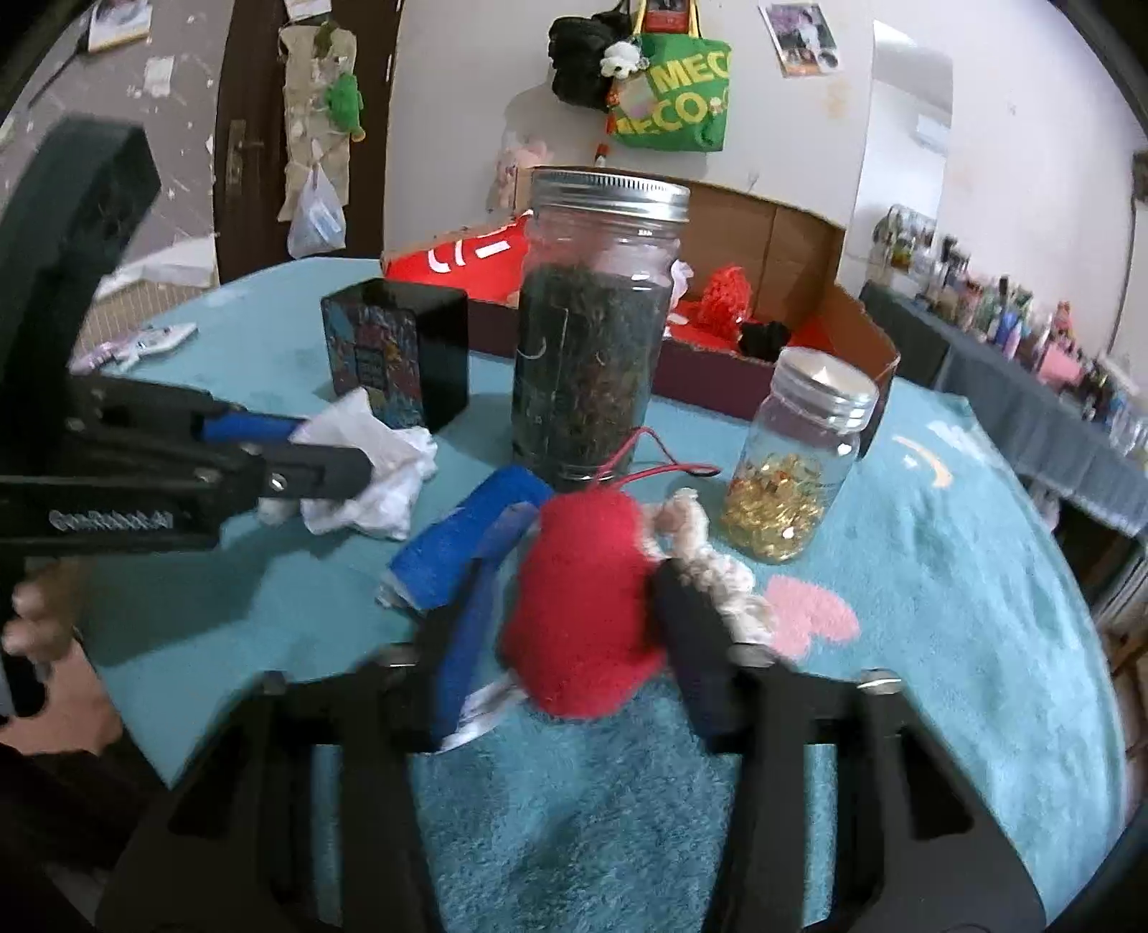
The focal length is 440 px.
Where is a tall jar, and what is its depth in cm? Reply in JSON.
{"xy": [603, 231], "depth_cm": 12.5}
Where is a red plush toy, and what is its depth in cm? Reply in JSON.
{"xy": [580, 646], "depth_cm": 10.3}
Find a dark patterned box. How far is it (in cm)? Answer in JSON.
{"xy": [396, 338], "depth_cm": 18.3}
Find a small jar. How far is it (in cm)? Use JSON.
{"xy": [803, 442], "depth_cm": 13.9}
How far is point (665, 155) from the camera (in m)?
1.130
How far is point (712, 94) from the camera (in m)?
0.838
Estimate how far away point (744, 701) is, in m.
0.067
